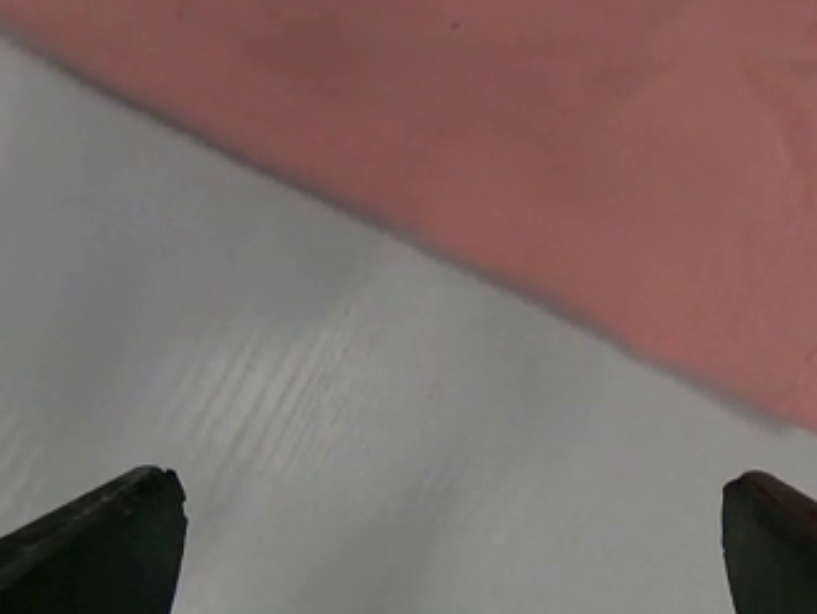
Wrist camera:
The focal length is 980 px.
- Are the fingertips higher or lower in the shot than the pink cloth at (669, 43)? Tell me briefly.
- The fingertips are lower in the shot.
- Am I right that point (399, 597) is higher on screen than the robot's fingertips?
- No.
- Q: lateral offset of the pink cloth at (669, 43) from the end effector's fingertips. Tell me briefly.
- Approximately 4.9 centimetres right.
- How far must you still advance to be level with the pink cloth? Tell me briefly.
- About 12.6 centimetres.
